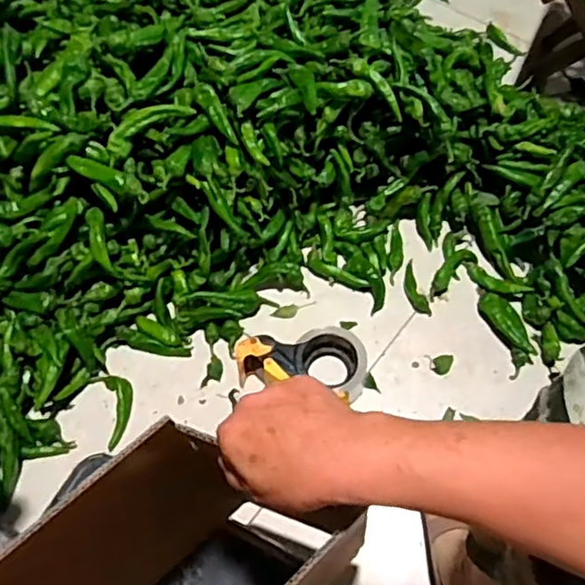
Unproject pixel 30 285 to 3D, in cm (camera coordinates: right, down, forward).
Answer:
(-35.5, -0.9, 86.5)

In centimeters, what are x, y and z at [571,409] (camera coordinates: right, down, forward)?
(17.9, 7.5, 38.0)

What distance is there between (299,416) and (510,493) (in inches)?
5.04

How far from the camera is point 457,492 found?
1.063ft

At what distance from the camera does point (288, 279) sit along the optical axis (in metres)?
0.91

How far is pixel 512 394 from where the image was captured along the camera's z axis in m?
0.82

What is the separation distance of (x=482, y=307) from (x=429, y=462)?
1.904 feet

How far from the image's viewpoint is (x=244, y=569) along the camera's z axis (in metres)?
0.68

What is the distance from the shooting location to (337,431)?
35.5cm

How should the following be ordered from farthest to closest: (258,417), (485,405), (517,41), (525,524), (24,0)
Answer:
(517,41)
(24,0)
(485,405)
(258,417)
(525,524)

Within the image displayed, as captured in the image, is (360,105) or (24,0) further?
(24,0)

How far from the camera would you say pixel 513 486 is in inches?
12.45

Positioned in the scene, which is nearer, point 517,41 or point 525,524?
point 525,524

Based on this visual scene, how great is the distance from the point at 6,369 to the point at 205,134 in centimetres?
41.2

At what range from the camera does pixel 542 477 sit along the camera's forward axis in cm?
31.2

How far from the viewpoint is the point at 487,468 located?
32.2 cm

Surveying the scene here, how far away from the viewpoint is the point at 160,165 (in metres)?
0.83

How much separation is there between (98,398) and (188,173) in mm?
338

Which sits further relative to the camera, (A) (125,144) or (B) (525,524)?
(A) (125,144)

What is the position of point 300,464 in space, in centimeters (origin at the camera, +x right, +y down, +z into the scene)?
(0.6, 9.9, 35.4)

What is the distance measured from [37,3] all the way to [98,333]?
525 millimetres

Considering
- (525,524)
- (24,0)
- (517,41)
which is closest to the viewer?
(525,524)

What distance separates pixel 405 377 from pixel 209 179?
38.6cm
